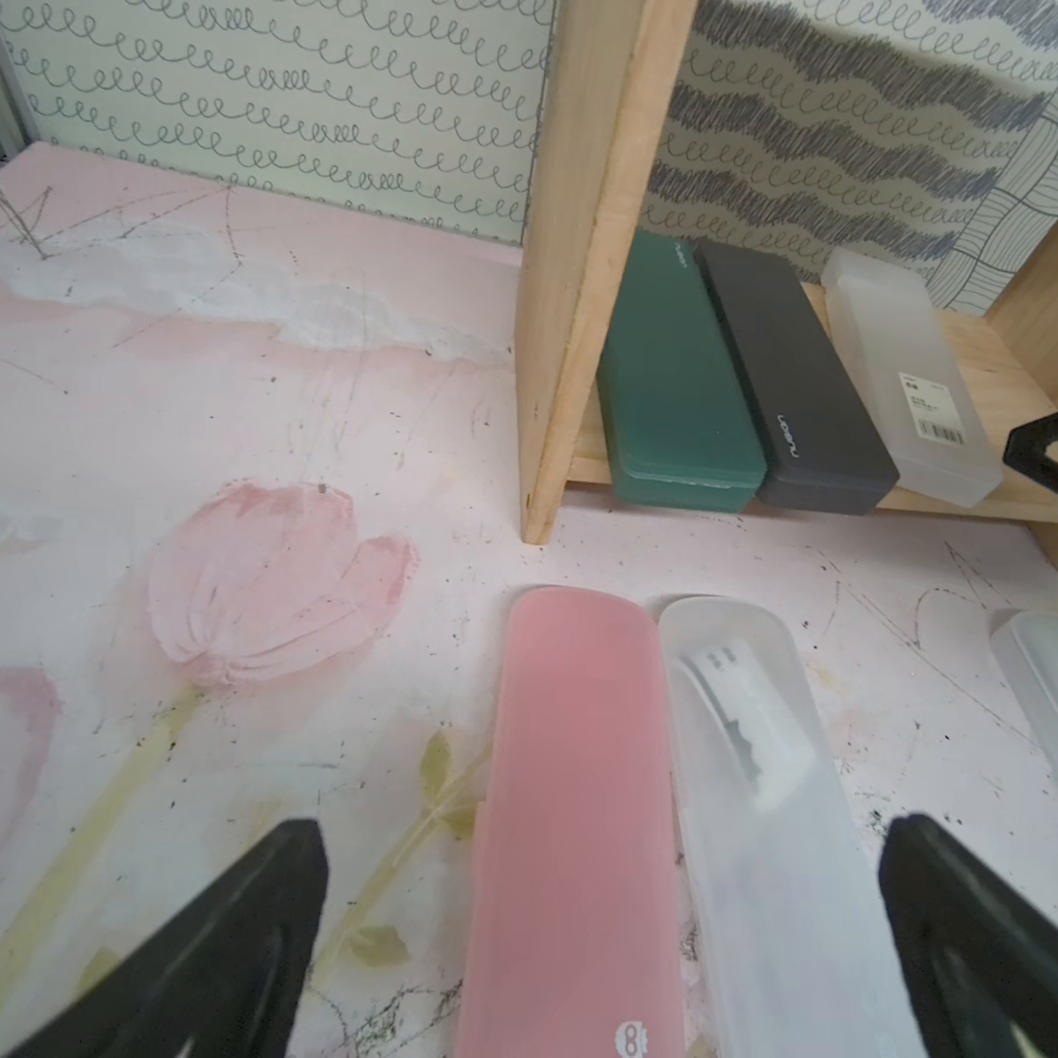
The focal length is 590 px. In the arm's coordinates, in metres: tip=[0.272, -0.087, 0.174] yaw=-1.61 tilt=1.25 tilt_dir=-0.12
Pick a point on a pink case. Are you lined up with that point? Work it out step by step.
Pink case: pixel (570, 982)
Where the gripper would land if it went straight down: (507, 991)
Gap right in the picture ~ 0.021 m
Gap up in the picture ~ 0.003 m
Picture right, in the arm's axes = (cos(yaw), sin(yaw)) = (cos(-1.61), sin(-1.61)) = (-0.039, -0.999)
Picture up, in the arm's axes = (-sin(yaw), cos(yaw)) = (0.999, -0.039)
Move = gap right * picture right + gap up * picture up = 0.021 * (-0.039, -0.999) + 0.003 * (0.999, -0.039) = (0.002, -0.021) m
Goal = tip + move = (0.272, -0.087) + (0.002, -0.021) = (0.274, -0.108) m
Length of the move = sqrt(0.002**2 + (-0.021)**2) = 0.021 m
Lined up (within 0.02 m)? 0.021 >= 0.02, so no
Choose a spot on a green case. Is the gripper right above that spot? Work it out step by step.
Green case: pixel (688, 457)
Where the gripper would land if it went straight down: (507, 991)
Gap right in the picture ~ 0.053 m
Gap up in the picture ~ 0.171 m
Picture right, in the arm's axes = (cos(yaw), sin(yaw)) = (cos(-1.61), sin(-1.61)) = (-0.039, -0.999)
Picture up, in the arm's axes = (-sin(yaw), cos(yaw)) = (0.999, -0.039)
Move = gap right * picture right + gap up * picture up = 0.053 * (-0.039, -0.999) + 0.171 * (0.999, -0.039) = (0.169, -0.060) m
Goal = tip + move = (0.272, -0.087) + (0.169, -0.060) = (0.441, -0.147) m
Length of the move = sqrt(0.169**2 + (-0.060)**2) = 0.179 m
Lined up (within 0.02 m)? 0.179 >= 0.02, so no
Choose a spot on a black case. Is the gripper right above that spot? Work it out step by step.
Black case: pixel (829, 460)
Where the gripper would land if it went straight down: (507, 991)
Gap right in the picture ~ 0.126 m
Gap up in the picture ~ 0.186 m
Picture right, in the arm's axes = (cos(yaw), sin(yaw)) = (cos(-1.61), sin(-1.61)) = (-0.039, -0.999)
Picture up, in the arm's axes = (-sin(yaw), cos(yaw)) = (0.999, -0.039)
Move = gap right * picture right + gap up * picture up = 0.126 * (-0.039, -0.999) + 0.186 * (0.999, -0.039) = (0.181, -0.133) m
Goal = tip + move = (0.272, -0.087) + (0.181, -0.133) = (0.453, -0.220) m
Length of the move = sqrt(0.181**2 + (-0.133)**2) = 0.225 m
Lined up (within 0.02 m)? 0.225 >= 0.02, so no
